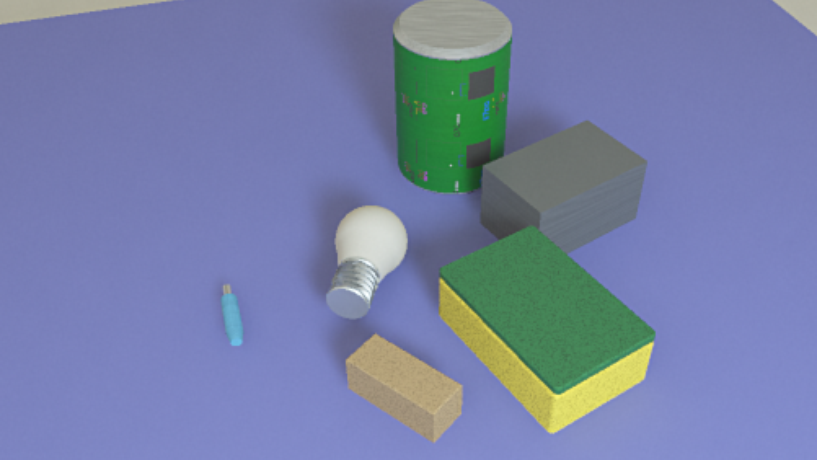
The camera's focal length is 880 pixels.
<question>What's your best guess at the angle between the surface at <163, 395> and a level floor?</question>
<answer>Around 0 deg.</answer>
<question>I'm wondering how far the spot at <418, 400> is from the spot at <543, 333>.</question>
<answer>Around 2.9 in.</answer>
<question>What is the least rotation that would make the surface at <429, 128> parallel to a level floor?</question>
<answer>Around 90 deg.</answer>
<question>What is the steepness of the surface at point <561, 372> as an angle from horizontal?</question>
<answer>Around 0 deg.</answer>
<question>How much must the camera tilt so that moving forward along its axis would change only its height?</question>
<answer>Around 49 deg.</answer>
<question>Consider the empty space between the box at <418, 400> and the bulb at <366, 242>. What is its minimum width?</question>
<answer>Around 0.9 in.</answer>
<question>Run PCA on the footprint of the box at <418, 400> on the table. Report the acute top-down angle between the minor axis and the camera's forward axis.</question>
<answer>Around 39 deg.</answer>
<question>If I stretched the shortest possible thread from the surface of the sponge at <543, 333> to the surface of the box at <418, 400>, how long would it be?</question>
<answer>Around 1.2 in.</answer>
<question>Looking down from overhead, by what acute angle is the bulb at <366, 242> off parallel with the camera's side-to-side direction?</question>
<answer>Around 77 deg.</answer>
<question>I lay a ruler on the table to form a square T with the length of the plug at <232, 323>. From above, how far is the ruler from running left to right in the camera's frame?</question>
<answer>Around 14 deg.</answer>
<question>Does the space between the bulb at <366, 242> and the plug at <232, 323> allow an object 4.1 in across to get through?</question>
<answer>Nope.</answer>
